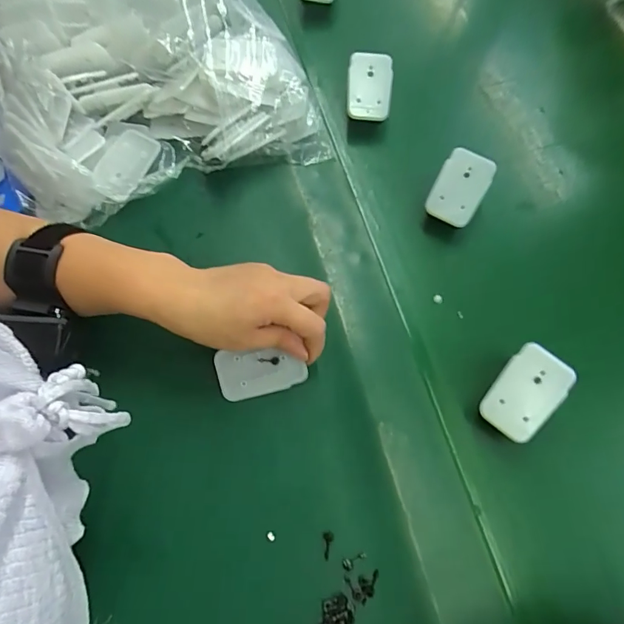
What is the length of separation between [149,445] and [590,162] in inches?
27.40

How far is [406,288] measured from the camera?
383mm

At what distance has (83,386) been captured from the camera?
235 mm

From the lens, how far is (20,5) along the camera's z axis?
379 millimetres

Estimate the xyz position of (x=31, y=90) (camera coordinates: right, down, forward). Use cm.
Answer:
(-23.9, -18.8, 36.3)

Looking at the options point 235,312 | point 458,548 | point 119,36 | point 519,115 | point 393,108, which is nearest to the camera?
point 235,312

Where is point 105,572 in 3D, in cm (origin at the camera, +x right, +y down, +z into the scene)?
(-14.3, 18.1, 29.5)

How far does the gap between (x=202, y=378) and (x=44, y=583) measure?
165 mm

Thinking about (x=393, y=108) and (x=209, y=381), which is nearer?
(x=209, y=381)

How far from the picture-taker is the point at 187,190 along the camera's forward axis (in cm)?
40.0

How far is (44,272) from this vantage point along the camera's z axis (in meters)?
0.289

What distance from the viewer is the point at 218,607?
29.6 cm

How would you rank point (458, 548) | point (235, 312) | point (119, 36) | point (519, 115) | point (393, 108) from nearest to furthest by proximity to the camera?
point (235, 312) → point (458, 548) → point (119, 36) → point (519, 115) → point (393, 108)

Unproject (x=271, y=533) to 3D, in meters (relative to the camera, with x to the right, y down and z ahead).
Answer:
(-0.029, 0.160, 0.307)

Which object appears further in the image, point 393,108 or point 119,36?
point 393,108

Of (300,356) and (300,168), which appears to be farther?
(300,168)

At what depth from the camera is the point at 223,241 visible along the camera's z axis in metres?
0.389

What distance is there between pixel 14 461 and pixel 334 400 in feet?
0.694

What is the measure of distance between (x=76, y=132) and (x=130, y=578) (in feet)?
1.243

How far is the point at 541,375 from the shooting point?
1.040 feet

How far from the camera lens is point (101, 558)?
29.7 centimetres

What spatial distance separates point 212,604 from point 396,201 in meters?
0.366

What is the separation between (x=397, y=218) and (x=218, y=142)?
0.592ft
